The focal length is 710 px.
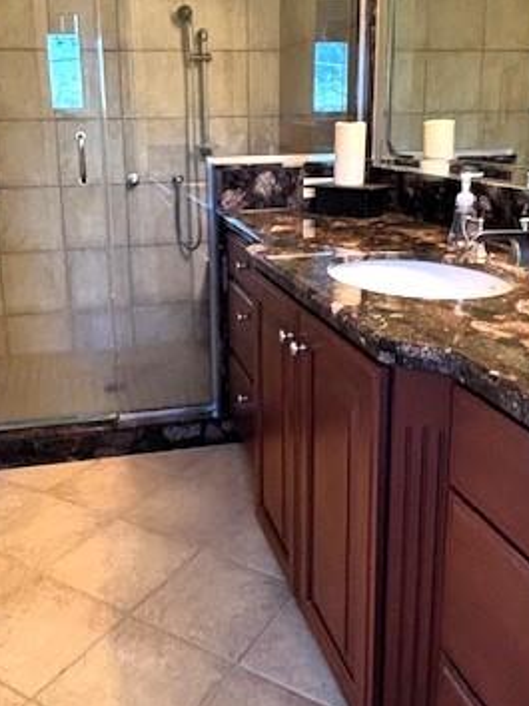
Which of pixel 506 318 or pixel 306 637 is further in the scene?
pixel 306 637

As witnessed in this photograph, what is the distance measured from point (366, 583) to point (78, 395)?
1.90m

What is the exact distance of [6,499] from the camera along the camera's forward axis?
2.39 m

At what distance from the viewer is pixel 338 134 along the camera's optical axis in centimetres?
233

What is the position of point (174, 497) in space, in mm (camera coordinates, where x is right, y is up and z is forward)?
(-301, -472, 2404)

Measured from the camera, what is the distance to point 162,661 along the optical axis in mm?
1717

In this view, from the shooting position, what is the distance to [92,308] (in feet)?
11.6

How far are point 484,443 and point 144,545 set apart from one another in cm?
137

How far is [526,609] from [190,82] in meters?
2.94

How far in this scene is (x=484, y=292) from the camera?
1.49 m

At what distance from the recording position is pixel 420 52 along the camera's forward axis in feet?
7.54

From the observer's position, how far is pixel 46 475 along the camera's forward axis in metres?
2.55

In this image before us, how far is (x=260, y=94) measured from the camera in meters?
3.36

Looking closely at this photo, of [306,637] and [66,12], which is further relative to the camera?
[66,12]

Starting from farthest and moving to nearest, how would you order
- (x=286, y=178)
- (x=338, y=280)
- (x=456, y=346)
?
(x=286, y=178) → (x=338, y=280) → (x=456, y=346)

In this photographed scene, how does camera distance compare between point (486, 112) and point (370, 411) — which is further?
point (486, 112)

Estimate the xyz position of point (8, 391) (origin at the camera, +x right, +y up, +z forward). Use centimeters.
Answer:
(-107, -16, 296)

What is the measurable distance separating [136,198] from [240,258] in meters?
1.38

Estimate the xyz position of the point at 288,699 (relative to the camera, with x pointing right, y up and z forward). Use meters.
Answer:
(0.05, -0.74, 1.62)

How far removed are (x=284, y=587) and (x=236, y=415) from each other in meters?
0.72

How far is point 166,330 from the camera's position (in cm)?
334

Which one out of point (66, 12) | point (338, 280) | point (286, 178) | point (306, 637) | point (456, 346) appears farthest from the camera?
point (66, 12)

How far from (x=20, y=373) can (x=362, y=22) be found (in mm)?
2063
